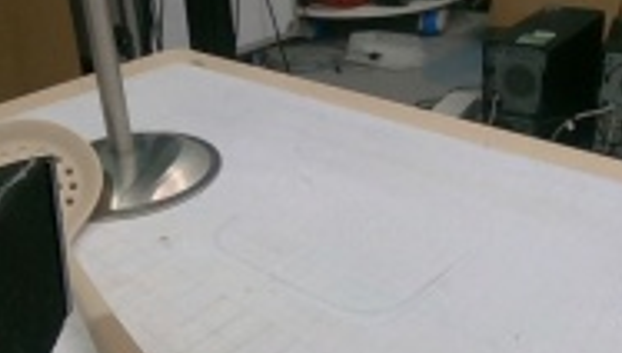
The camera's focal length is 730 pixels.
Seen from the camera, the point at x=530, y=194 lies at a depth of 496mm.
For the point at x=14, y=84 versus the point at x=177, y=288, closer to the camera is the point at x=177, y=288.
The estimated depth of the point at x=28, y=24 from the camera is 2070mm.
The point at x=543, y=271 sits 415mm from the camera.
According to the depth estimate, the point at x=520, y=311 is 385mm from the camera.
